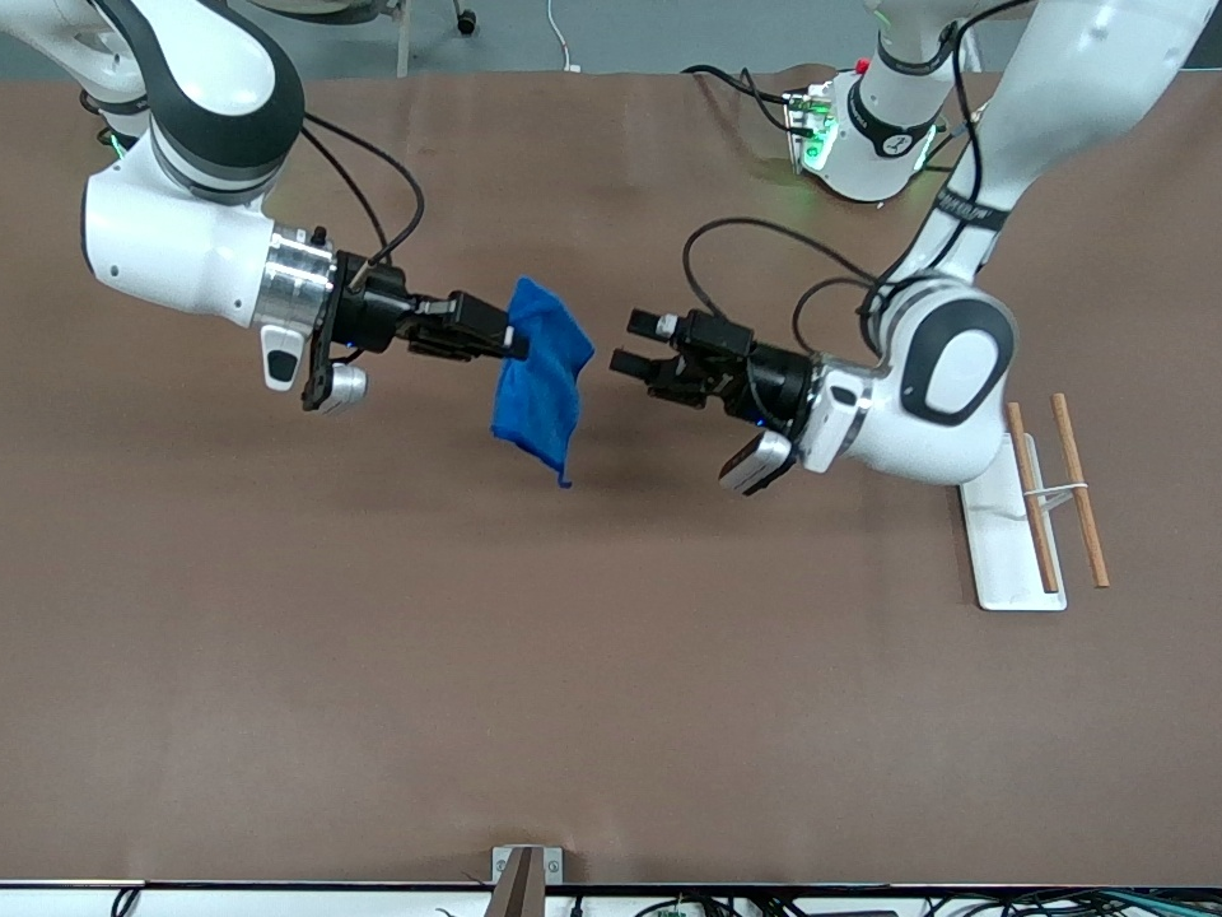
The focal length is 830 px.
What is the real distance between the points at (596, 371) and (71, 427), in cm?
75.0
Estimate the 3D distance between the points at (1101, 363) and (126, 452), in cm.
138.6
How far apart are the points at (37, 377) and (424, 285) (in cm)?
57.8
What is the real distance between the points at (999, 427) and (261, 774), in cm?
89.1
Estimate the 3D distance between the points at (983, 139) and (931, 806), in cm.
74.2
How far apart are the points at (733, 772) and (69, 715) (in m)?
0.825
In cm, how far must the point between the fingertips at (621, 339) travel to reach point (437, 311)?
19.6
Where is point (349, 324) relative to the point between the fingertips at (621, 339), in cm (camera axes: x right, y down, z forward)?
-23.2, 0.4, -11.3
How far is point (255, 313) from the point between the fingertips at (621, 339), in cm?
33.0
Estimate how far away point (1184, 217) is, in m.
1.275
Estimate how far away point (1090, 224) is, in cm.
126.8
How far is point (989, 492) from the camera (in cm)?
111.1
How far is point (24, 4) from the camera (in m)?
0.958
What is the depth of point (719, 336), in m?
0.708
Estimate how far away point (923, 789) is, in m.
0.988
